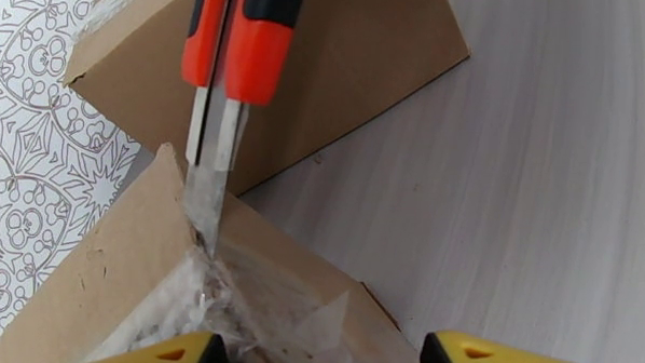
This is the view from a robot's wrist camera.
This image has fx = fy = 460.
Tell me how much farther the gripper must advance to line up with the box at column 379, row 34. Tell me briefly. Estimated 0.218m.
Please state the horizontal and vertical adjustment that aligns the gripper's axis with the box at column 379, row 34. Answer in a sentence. Slide 0.036m to the right and 0.012m up.
